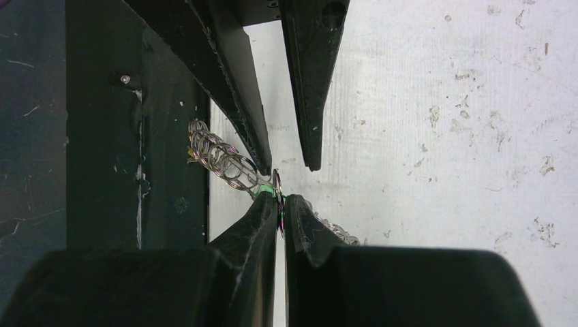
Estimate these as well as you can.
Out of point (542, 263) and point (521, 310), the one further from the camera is point (542, 263).
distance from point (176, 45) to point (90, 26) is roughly 10 inches
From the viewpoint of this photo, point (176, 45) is 4 inches away.
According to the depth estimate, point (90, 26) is 11 inches from the camera.
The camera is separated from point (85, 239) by 11 inches.
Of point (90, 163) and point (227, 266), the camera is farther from point (90, 163).
